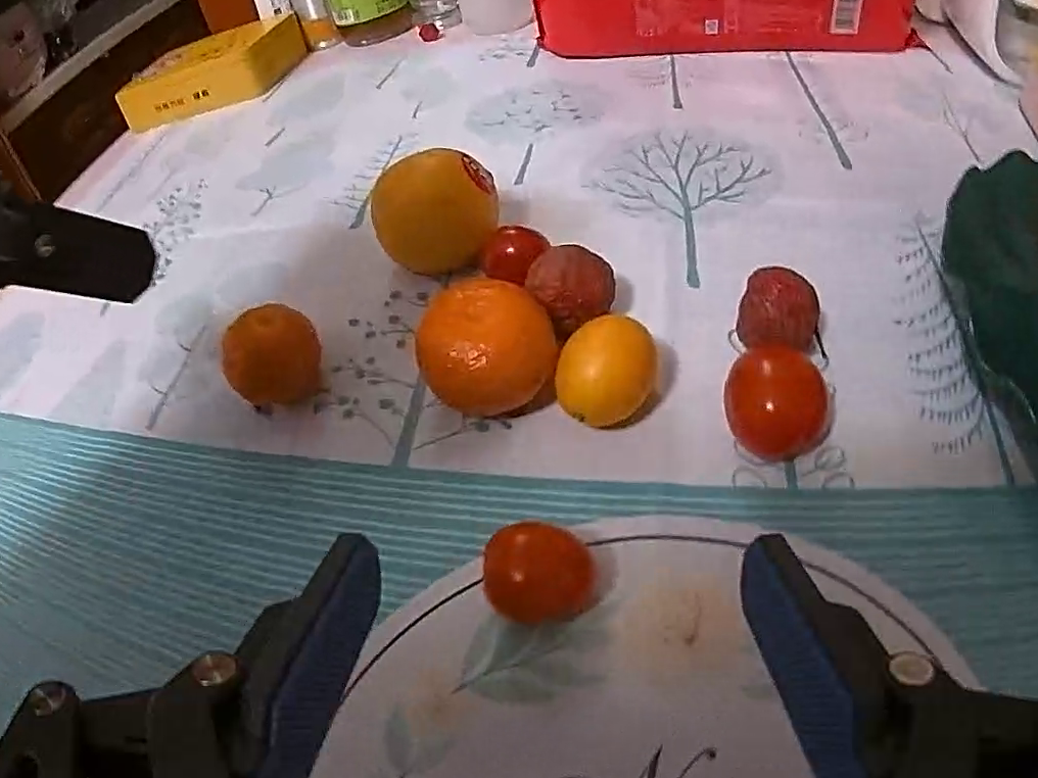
the yellow box vs the dark green leaf dish nearer camera	The dark green leaf dish.
3D dist the dark green leaf dish @ (1019, 246) to the cherry tomato @ (538, 574)	25 centimetres.
the cherry tomato z-depth	15 centimetres.
width of the cherry tomato in scene	3 centimetres.
